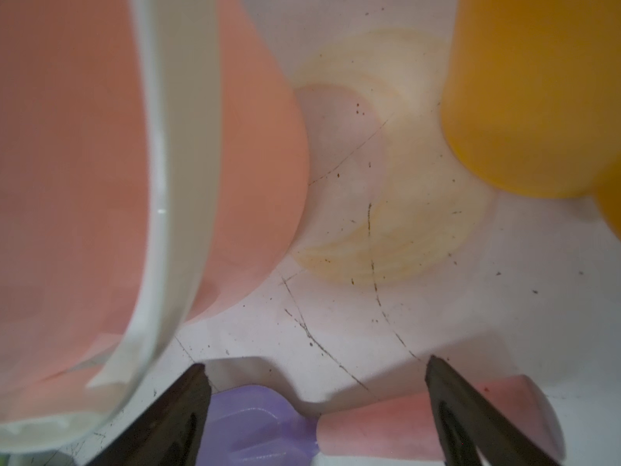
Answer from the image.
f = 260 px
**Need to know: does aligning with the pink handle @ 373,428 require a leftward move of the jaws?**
no

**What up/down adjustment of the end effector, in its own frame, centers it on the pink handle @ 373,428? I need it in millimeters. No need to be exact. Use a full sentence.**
Measured in the wrist cam image, the pink handle @ 373,428's vertical distance from the end effector's aim line is 45 mm down.

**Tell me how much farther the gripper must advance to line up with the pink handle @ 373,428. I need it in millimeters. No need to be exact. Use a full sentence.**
The remaining forward travel before the fingers are even with the pink handle @ 373,428 is 8 mm.

